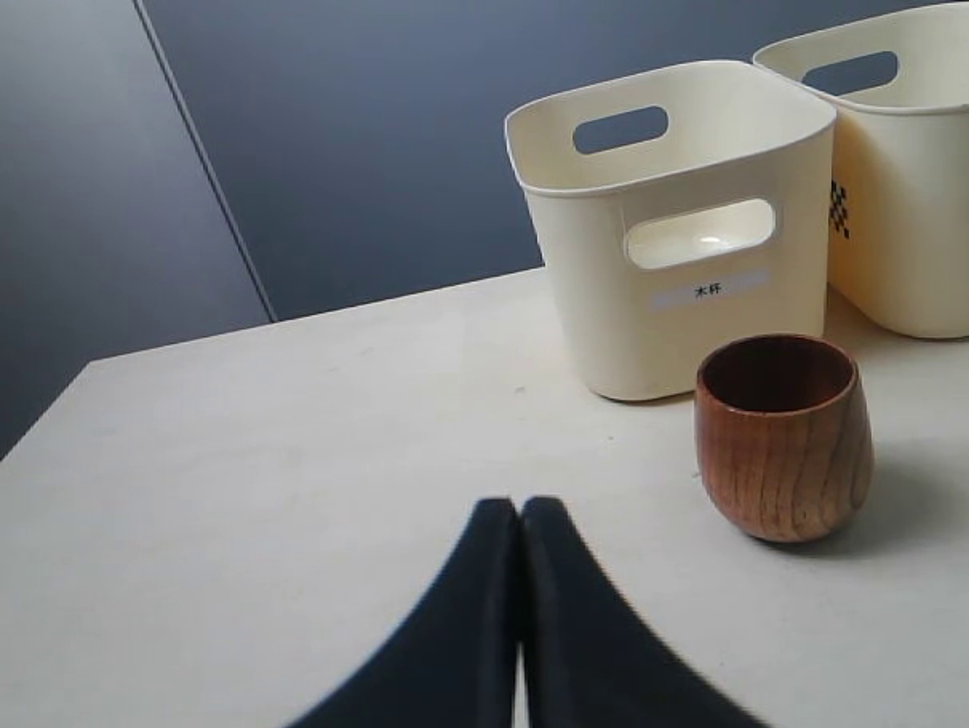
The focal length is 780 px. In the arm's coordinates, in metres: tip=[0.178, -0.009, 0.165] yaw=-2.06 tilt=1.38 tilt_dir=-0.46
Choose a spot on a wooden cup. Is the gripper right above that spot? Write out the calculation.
Wooden cup: pixel (785, 436)
Going straight down, the gripper lands: below the image
Offset right in the image ~ 0.093 m
Offset up in the image ~ 0.182 m
Image right, in the arm's axes = (cos(yaw), sin(yaw)) = (cos(-2.06), sin(-2.06)) = (-0.470, -0.883)
Image up, in the arm's axes = (-sin(yaw), cos(yaw)) = (0.883, -0.470)
Move = offset right * image right + offset up * image up = 0.093 * (-0.470, -0.883) + 0.182 * (0.883, -0.470) = (0.117, -0.168) m
Target = tip + move = (0.178, -0.009) + (0.117, -0.168) = (0.295, -0.177) m
Length of the move = sqrt(0.117**2 + (-0.168)**2) = 0.205 m
Lined up (within 0.02 m)? 0.205 >= 0.02, so no
